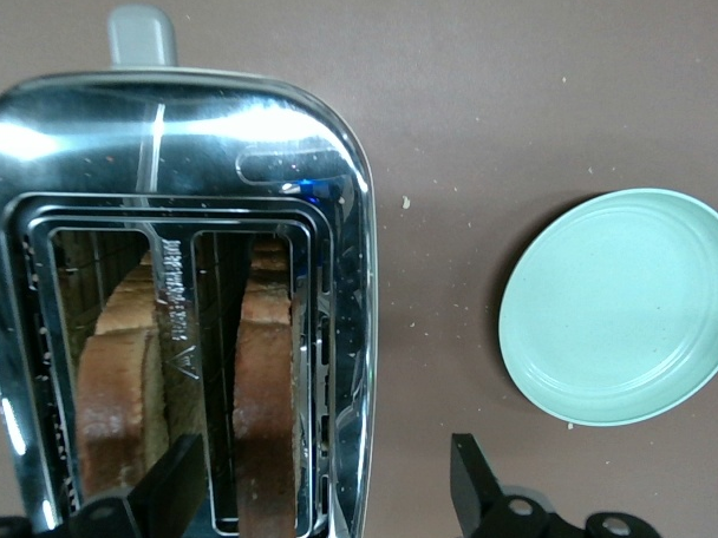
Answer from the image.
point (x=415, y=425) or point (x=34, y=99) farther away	Point (x=415, y=425)
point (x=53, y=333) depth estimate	17.4 centimeters
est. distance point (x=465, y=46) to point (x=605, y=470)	39.3 centimeters
